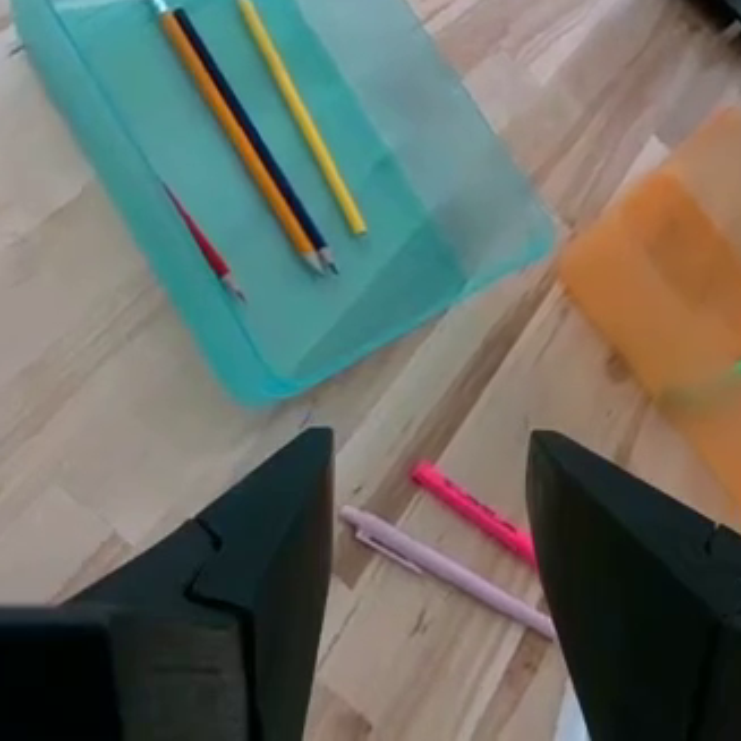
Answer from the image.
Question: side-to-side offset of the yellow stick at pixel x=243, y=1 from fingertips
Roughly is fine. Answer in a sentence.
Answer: The arm's lateral step to align the jaws with the yellow stick at pixel x=243, y=1 is 9 cm to the left.

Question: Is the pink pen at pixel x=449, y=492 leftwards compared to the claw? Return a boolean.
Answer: False

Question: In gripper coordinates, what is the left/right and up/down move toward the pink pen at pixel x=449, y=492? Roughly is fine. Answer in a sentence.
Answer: In the end effector's frame, pointing the fingers straight at the pink pen at pixel x=449, y=492 calls for a shift of 3 cm to the right and 15 cm down.

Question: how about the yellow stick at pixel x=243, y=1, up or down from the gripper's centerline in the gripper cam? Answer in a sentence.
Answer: For pointing at the yellow stick at pixel x=243, y=1, the required shift in the wrist image is up.

